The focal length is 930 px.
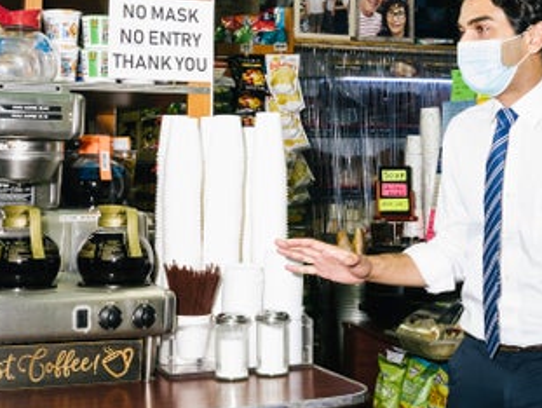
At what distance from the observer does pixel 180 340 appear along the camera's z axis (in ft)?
9.16

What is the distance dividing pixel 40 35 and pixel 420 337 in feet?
6.26

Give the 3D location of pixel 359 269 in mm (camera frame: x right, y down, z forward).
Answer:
(239, 174, 2507)

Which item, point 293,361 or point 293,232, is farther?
point 293,232

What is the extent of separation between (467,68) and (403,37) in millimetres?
2626

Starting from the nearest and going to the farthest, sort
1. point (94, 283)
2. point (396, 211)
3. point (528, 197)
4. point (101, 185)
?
point (528, 197)
point (94, 283)
point (101, 185)
point (396, 211)

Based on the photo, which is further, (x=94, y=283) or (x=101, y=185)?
(x=101, y=185)

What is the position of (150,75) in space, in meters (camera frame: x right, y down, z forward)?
(-0.41, -0.44, 3.19)

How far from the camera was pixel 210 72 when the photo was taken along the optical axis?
3258 millimetres

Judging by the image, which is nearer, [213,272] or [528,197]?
[528,197]

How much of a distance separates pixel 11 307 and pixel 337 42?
2824 mm

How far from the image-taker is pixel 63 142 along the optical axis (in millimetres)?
2962

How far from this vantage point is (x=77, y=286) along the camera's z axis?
2.82m

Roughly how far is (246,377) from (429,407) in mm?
1302

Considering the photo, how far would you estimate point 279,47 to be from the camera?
5.03 meters

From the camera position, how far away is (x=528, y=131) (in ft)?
7.98

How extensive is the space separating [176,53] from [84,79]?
33cm

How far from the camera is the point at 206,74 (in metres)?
3.25

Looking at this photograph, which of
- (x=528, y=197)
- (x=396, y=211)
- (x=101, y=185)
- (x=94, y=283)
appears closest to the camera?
(x=528, y=197)

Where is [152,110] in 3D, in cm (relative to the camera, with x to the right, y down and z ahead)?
(-48, -38, 374)

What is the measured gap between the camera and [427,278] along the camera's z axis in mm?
2591

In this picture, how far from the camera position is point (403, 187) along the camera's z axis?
468 cm

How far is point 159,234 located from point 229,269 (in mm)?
250
